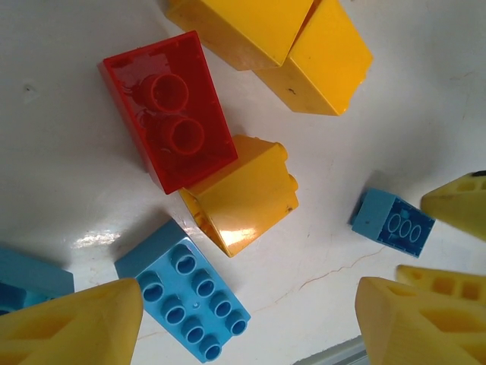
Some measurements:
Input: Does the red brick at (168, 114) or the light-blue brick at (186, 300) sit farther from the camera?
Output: the light-blue brick
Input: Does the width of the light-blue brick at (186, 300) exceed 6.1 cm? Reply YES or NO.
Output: NO
